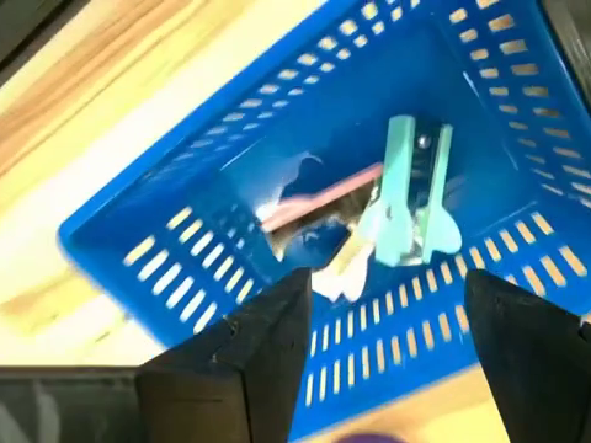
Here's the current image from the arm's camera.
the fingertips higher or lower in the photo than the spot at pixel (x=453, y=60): lower
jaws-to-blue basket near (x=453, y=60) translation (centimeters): 2.6 to the right / 6.3 up / 6.1 forward
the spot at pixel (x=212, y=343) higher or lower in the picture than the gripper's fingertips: lower
